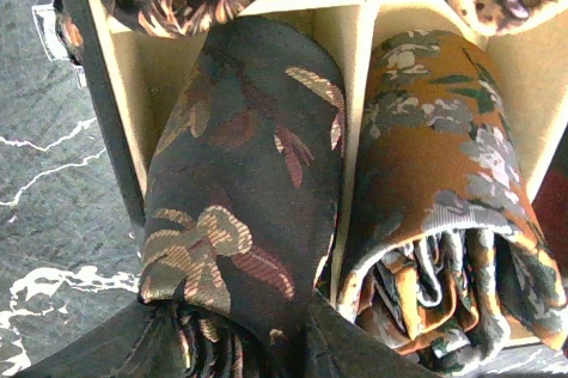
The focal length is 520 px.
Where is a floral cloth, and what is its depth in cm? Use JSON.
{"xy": [447, 268], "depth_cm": 15.7}
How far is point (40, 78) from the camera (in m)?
0.167
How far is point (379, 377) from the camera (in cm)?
7.4
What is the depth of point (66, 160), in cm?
19.0
